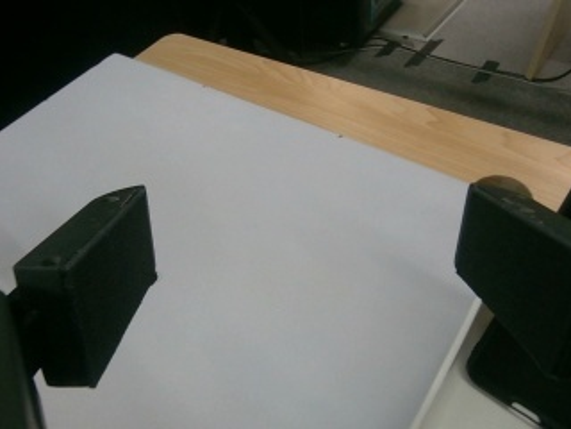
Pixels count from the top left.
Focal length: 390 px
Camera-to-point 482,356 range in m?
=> Point 482,356 sits about 0.232 m away.
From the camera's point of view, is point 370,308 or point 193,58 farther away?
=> Point 193,58 is farther.
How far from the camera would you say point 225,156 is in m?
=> Maybe 0.402 m.
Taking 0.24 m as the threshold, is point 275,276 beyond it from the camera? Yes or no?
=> yes
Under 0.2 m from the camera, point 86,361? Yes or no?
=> yes
